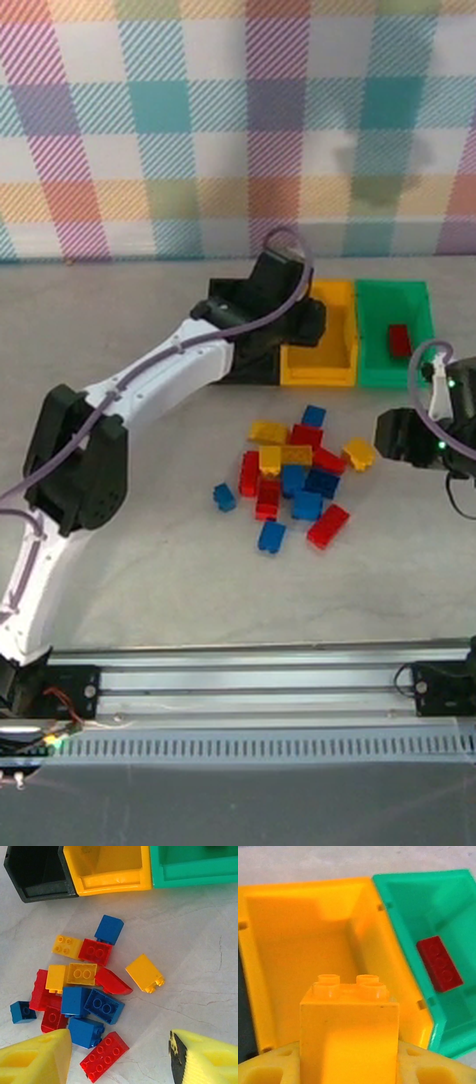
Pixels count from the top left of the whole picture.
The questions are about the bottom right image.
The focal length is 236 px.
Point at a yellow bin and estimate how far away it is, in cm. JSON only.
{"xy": [303, 885], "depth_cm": 19.3}
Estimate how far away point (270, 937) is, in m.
0.23
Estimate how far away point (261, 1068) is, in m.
0.07
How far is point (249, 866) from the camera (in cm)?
27.7
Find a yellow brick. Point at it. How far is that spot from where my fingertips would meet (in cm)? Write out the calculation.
Where the fingertips would meet: pixel (348, 1055), depth ≈ 9.3 cm
Yellow brick: pixel (349, 1050), depth ≈ 7.4 cm
Forward = object depth - fingertip depth = 7.4 - 9.3 = -1.9 cm
Right of the fingertips ≈ 0.0 cm
Down from the fingertips ≈ -0.9 cm
Total distance = √(forward² + right² + down²) = √((-1.9)² + 0.0² + (-0.9)²) = 2.1 cm
